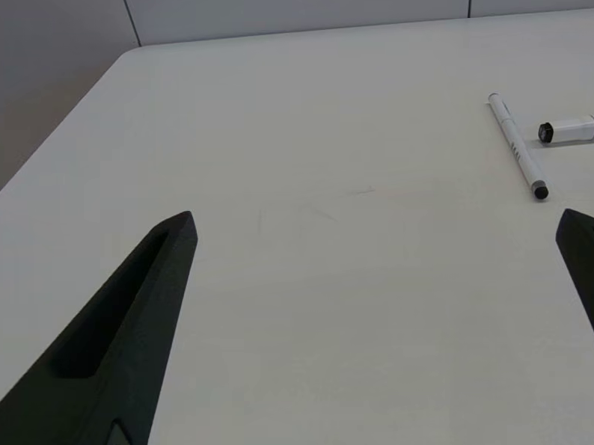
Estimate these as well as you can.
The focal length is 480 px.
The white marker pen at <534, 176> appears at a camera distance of 314mm.
